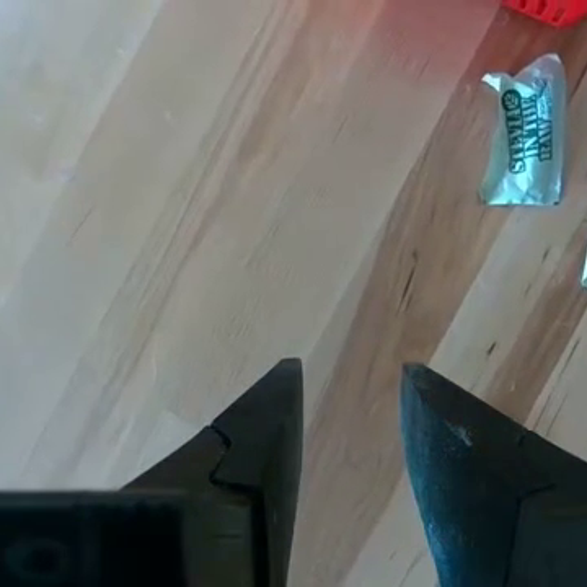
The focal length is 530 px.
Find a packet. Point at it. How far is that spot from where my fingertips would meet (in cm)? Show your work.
Where the fingertips would meet: pixel (359, 391), depth ≈ 11.0 cm
Packet: pixel (525, 160), depth ≈ 21.2 cm
Ahead = object depth - fingertip depth = 21.2 - 11.0 = 10.2 cm
Right of the fingertips ≈ 7.7 cm
Down from the fingertips ≈ -7.5 cm
Distance = √(ahead² + right² + down²) = √(10.2² + 7.7² + (-7.5)²) = 14.8 cm
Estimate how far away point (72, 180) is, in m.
0.239
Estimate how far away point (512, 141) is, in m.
0.215
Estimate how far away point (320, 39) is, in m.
0.230
